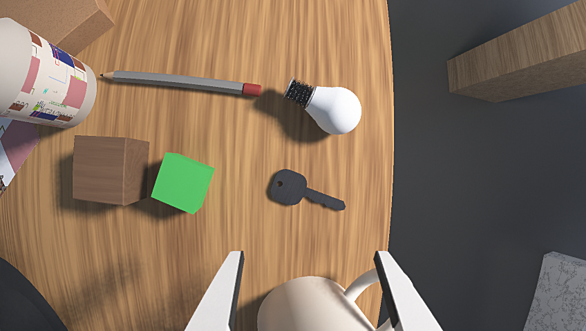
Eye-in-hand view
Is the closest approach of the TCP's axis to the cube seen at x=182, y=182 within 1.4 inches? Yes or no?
No.
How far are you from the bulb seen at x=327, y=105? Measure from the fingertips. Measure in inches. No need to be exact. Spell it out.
Four inches.
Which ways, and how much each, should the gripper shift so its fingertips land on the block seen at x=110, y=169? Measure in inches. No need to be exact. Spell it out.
Left: four inches / up: one inch / forward: one inch.
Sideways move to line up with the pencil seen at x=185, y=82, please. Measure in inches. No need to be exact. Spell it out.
Left: three inches.
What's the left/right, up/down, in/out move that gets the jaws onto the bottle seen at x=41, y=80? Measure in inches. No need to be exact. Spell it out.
Left: six inches / up: three inches / forward: one inch.
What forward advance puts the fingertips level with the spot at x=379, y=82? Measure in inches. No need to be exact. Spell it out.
Five inches.
